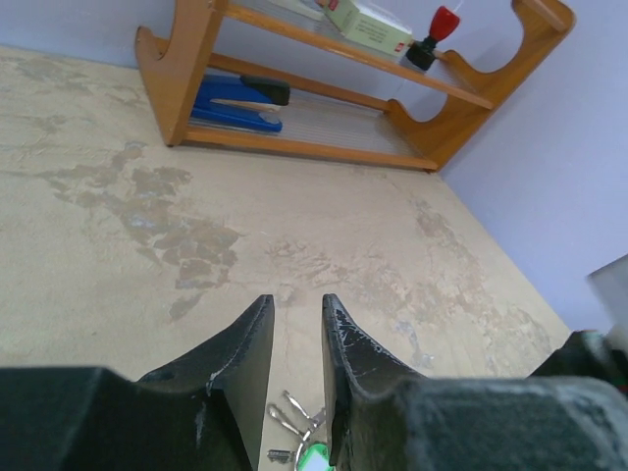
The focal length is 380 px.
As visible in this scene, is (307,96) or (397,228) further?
(307,96)

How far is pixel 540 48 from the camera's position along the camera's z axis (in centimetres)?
55.2

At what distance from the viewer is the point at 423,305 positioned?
1.497 ft

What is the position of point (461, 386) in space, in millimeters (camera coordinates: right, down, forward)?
(13, 13, 34)

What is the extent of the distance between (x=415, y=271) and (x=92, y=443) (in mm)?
484

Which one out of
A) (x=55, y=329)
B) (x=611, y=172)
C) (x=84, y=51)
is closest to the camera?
(x=55, y=329)

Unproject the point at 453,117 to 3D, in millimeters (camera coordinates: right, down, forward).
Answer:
(236, -213, 665)

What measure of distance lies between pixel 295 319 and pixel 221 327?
71 millimetres

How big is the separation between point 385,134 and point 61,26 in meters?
0.508

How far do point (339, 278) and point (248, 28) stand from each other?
0.387 meters

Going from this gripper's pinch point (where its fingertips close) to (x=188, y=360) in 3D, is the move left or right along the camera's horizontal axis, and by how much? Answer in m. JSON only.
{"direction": "left", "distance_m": 0.020}

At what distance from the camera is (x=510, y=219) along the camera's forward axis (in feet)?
2.227

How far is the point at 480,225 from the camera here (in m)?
0.685

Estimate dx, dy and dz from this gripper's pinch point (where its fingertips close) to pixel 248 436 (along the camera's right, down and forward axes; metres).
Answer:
(-0.008, 0.021, -0.060)

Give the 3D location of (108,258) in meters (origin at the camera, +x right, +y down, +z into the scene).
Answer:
(-0.165, 0.015, 0.297)

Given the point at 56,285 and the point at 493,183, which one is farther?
the point at 493,183

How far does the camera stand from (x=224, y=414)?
0.205ft

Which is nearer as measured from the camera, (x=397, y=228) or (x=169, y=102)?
(x=169, y=102)

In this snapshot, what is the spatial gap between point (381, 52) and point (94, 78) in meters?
0.343

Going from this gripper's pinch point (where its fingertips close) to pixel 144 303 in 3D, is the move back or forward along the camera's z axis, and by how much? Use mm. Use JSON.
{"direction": "forward", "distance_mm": 141}

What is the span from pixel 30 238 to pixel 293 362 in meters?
0.221

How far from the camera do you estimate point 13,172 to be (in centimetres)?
30.2

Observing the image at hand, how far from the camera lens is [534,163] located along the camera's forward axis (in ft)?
2.101

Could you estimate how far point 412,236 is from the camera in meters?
0.544

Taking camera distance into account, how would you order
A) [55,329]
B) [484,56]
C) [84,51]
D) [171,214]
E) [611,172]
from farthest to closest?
[484,56], [611,172], [84,51], [171,214], [55,329]

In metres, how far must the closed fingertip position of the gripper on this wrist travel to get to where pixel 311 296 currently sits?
0.231

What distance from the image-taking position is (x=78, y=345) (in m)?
0.248
